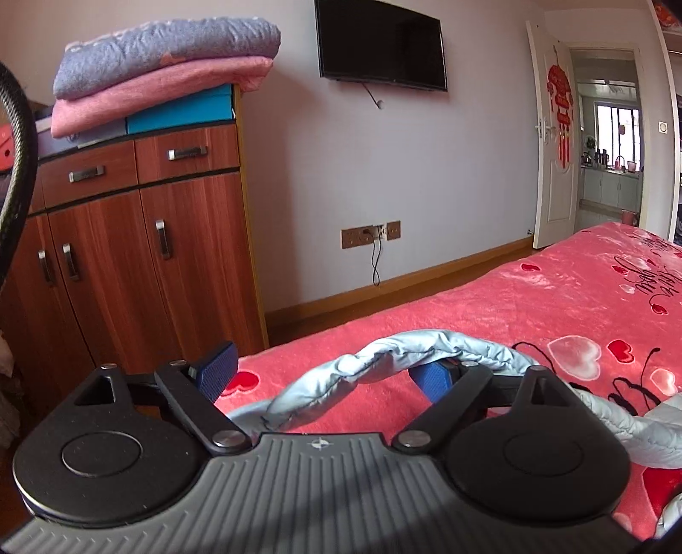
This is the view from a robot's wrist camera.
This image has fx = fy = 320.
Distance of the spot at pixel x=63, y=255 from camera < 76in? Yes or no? Yes
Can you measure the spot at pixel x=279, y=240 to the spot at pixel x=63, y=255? 39.3in
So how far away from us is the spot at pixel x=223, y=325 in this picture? 48.4in
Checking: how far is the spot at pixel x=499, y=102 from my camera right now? 74.1in
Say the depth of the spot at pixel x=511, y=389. 3.3in
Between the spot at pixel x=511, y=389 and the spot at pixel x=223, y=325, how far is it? 48.9in
